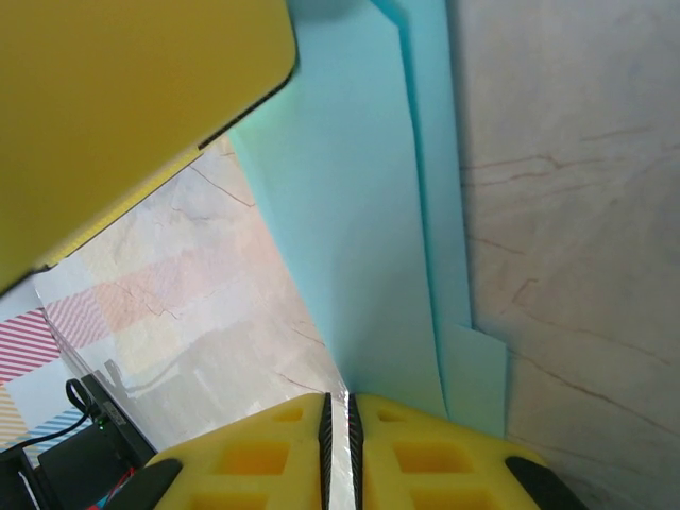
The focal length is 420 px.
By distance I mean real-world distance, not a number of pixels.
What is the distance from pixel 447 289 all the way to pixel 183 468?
0.05 m

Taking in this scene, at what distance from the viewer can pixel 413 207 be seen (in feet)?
0.20

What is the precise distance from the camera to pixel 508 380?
2.48 inches

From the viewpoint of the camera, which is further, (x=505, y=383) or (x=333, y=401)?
(x=333, y=401)

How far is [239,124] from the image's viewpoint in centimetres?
8.4

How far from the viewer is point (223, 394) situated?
15.8cm

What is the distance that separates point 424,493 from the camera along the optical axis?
0.06 metres

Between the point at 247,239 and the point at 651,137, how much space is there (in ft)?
0.27

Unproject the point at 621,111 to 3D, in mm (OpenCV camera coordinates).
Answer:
(29, -15, 41)

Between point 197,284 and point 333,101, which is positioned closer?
point 333,101

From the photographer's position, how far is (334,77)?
0.06 meters

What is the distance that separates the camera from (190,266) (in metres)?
0.14

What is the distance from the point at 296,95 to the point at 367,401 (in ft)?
0.19

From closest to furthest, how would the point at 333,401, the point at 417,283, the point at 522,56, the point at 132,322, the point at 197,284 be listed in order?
1. the point at 522,56
2. the point at 417,283
3. the point at 333,401
4. the point at 197,284
5. the point at 132,322

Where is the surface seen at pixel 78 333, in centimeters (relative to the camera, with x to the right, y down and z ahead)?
(-24.5, 7.3, 39.5)

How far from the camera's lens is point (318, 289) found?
8.7 cm

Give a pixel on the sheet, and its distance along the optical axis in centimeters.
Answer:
(360,234), 7.2 centimeters
